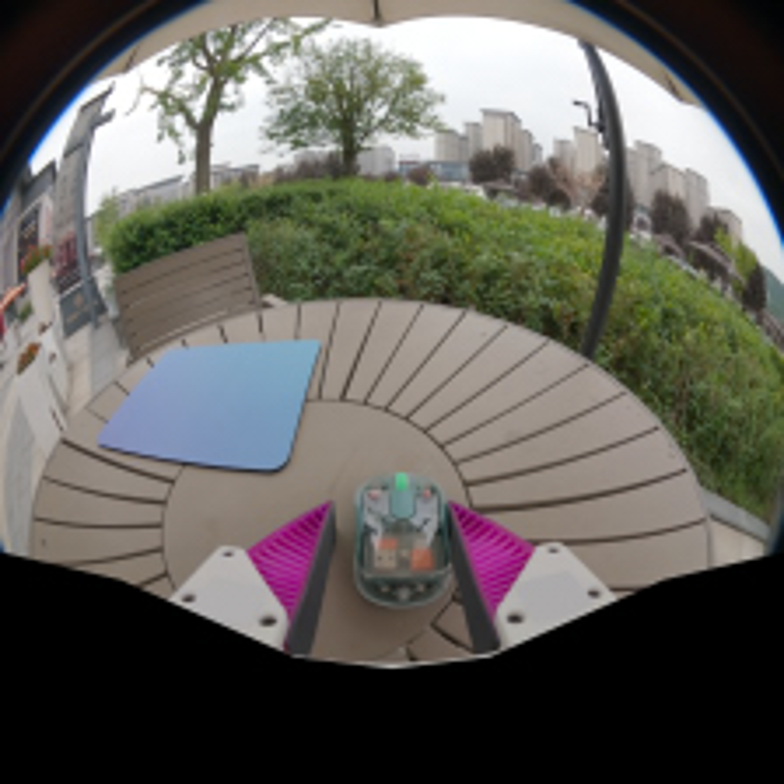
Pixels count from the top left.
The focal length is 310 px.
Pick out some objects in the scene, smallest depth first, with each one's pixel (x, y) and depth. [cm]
1. blue mouse pad: [222, 407]; 28.3 cm
2. brown wooden chair: [162, 299]; 69.3 cm

